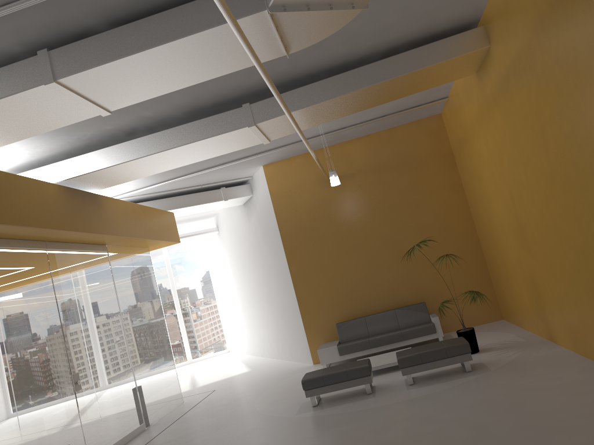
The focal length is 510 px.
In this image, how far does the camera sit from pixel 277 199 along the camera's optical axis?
11.4m

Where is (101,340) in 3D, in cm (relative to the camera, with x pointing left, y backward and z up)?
(314, -827, -191)

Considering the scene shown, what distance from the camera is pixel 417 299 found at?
1078 cm

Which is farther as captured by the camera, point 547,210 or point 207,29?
point 547,210

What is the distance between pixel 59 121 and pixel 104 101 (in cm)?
64

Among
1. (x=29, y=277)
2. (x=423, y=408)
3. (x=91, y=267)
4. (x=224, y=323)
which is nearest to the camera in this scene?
(x=423, y=408)

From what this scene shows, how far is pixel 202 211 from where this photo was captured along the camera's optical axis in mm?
12915

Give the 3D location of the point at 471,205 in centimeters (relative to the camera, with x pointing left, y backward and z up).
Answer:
(-357, -1050, 34)

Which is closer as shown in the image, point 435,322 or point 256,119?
point 256,119

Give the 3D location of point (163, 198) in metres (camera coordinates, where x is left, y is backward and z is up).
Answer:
(3.16, -12.21, 0.57)

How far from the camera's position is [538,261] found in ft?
23.5

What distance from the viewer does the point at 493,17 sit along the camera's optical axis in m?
6.26

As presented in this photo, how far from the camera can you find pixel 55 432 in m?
6.68

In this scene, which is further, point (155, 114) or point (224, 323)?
point (224, 323)

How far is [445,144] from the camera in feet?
35.9

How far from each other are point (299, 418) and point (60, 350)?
346cm

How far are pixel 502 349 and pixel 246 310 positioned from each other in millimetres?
8692

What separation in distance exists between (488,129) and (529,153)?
1.56 m

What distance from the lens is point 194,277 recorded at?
18534mm

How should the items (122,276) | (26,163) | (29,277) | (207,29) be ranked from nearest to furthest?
(207,29) < (29,277) < (26,163) < (122,276)

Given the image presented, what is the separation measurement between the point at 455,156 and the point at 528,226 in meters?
3.89

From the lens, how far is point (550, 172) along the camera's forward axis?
5.80m

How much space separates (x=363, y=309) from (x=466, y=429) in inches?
236
